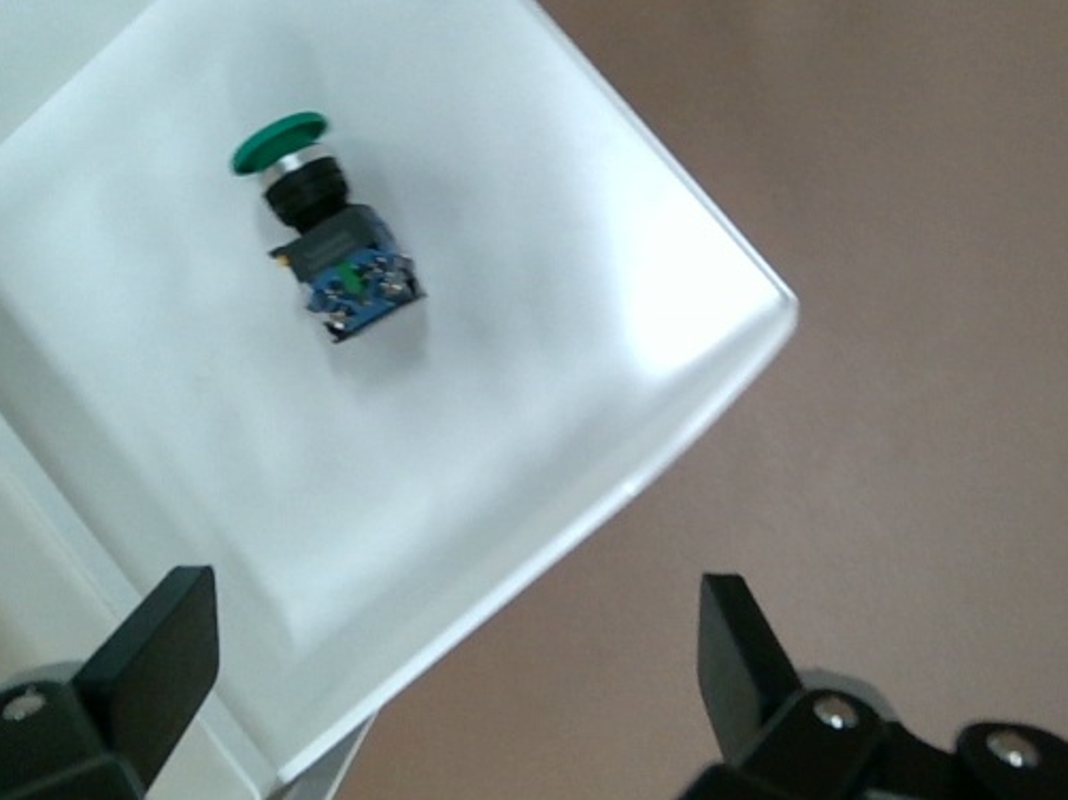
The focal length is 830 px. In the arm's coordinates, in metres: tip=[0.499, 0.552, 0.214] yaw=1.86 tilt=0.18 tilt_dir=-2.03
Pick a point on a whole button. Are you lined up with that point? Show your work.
Whole button: at (326, 237)
Where the gripper would land: (539, 452)
Error right in the image ≈ -0.070 m
Error up in the image ≈ 0.080 m
Image right, in the arm's axes = (cos(yaw), sin(yaw)) = (cos(1.86), sin(1.86)) = (-0.285, 0.958)
Image up, in the arm's axes = (-sin(yaw), cos(yaw)) = (-0.958, -0.285)
Move = error right * image right + error up * image up = -0.070 * (-0.285, 0.958) + 0.080 * (-0.958, -0.285) = (-0.057, -0.090) m
New position = tip + move = (0.499, 0.552) + (-0.057, -0.090) = (0.442, 0.462) m
Distance to move = sqrt((-0.057)^2 + (-0.090)^2) = 0.107 m
Lined up (within 0.02 m)? 0.107 >= 0.02, so no
